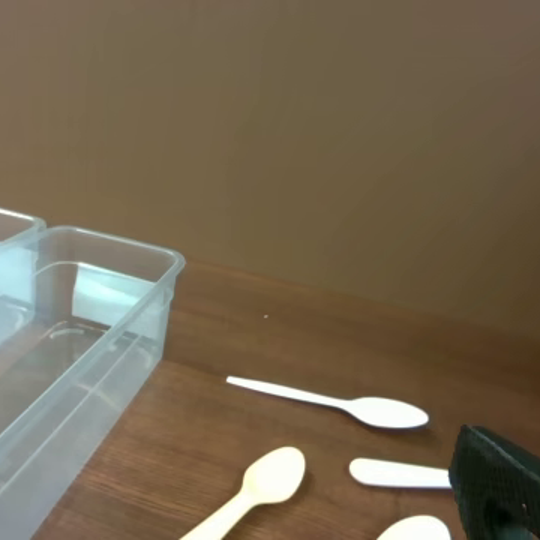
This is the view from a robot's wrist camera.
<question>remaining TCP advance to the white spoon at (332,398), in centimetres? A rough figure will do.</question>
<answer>about 27 cm</answer>
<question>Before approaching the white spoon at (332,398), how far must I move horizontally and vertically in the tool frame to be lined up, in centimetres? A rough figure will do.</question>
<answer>right by 10 cm and down by 21 cm</answer>
